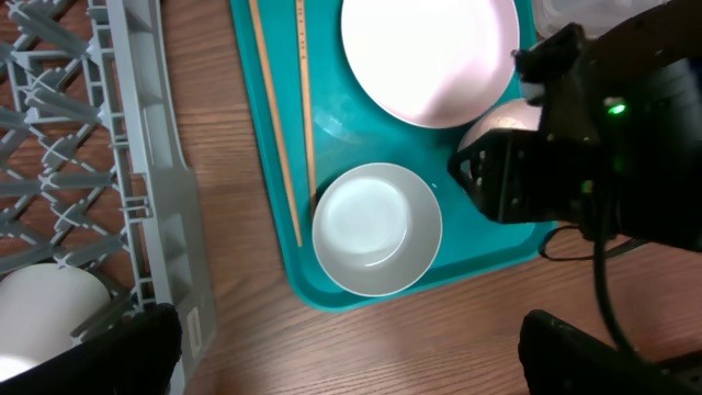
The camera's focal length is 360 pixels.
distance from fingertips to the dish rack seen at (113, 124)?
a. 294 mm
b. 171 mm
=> a
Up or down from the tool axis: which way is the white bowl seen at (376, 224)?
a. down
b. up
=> a
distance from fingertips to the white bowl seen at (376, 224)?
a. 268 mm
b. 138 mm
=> a
